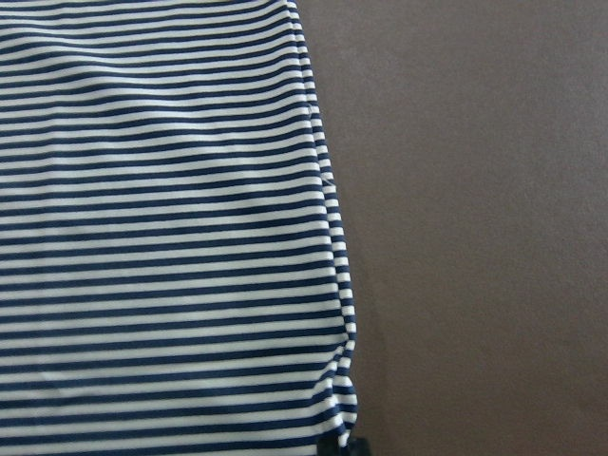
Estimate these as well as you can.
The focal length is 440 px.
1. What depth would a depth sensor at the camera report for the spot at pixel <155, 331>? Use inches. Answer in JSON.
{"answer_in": 6.7}
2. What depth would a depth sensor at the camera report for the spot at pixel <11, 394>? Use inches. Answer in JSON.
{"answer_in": 6.5}
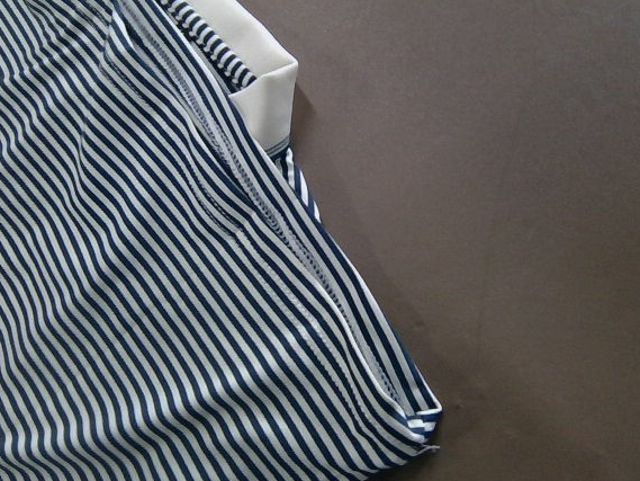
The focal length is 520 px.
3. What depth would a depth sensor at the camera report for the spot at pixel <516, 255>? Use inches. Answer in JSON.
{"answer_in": 9.0}
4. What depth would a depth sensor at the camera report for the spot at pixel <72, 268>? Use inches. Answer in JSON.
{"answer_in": 10.5}
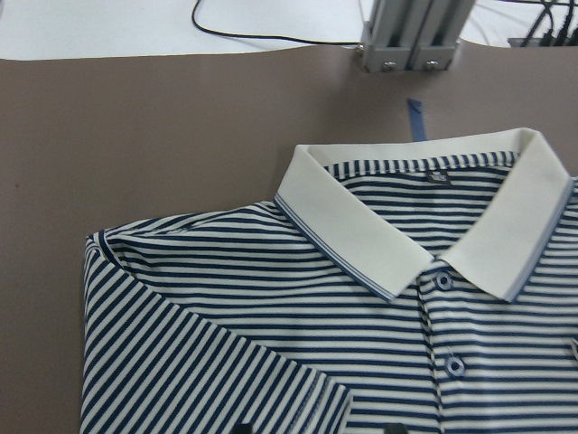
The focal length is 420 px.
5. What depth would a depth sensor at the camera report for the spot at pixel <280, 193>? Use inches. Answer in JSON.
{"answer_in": 13.7}
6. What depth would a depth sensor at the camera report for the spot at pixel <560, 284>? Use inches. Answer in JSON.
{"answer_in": 13.2}
